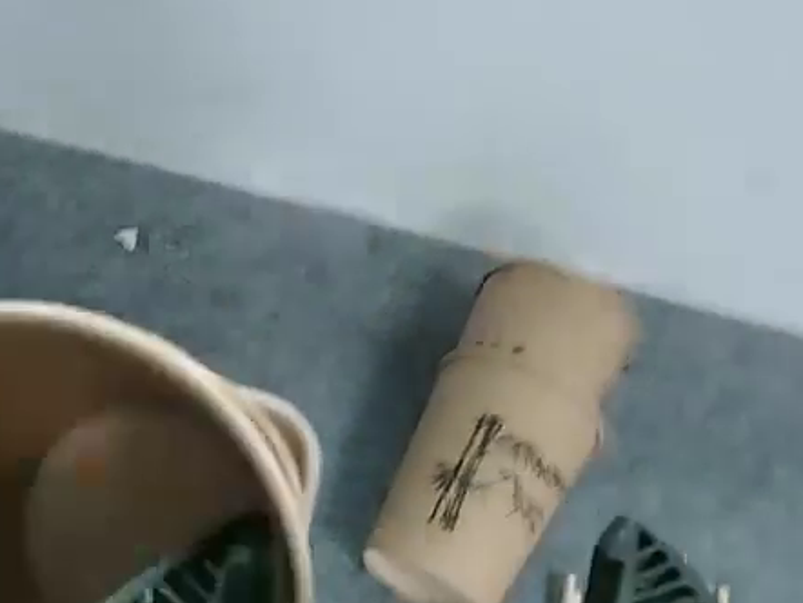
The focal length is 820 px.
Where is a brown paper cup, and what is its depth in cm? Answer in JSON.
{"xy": [500, 444], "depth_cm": 30.7}
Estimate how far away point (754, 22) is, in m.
0.301
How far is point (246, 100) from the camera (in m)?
0.376
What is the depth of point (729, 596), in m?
0.346
